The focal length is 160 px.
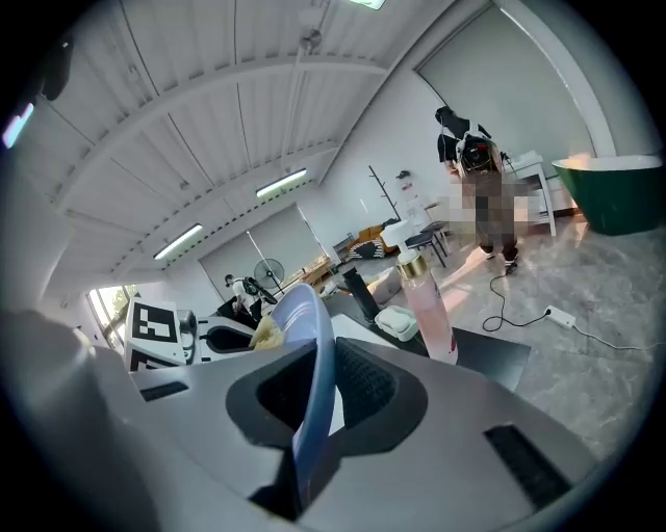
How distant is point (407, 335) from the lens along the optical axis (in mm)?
319

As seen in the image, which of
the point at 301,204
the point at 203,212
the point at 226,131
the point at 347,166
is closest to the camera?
the point at 226,131

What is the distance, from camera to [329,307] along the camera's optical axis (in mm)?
766

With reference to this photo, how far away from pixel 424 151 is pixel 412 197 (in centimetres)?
79.1

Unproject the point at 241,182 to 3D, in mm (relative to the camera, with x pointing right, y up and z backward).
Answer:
(-1643, 1452, -2432)

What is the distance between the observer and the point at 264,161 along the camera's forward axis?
8.202ft

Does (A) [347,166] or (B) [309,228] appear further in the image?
(B) [309,228]

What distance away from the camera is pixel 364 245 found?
11.936ft

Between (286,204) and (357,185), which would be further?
(286,204)

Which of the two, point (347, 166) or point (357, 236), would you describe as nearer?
point (347, 166)

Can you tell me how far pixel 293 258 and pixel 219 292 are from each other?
2330mm

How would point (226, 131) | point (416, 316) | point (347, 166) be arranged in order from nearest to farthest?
1. point (416, 316)
2. point (226, 131)
3. point (347, 166)

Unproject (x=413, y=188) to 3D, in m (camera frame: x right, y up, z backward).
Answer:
(1.391, 1.275, -2.389)

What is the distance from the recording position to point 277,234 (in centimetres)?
424.9

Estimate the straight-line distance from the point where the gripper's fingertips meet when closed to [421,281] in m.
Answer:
0.143

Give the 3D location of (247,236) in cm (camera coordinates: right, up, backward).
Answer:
(-237.1, 72.3, -400.8)

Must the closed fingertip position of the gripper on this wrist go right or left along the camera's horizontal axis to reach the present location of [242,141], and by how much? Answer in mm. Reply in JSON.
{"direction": "left", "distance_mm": 1283}

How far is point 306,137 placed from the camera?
250.8 centimetres

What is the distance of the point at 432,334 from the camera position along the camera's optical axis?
19.2cm

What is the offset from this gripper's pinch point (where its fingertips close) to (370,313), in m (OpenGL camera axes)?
(0.124, -0.103, -0.354)

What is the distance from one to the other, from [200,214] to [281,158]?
2.028m

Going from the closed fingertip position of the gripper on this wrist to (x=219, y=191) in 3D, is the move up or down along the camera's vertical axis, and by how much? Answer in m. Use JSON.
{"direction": "up", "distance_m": 1.311}

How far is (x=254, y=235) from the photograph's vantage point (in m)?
4.051

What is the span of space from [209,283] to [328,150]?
14.951 ft

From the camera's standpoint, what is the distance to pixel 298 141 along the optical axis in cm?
249.3

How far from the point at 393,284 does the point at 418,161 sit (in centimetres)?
201.6

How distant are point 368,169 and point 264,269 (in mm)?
3470
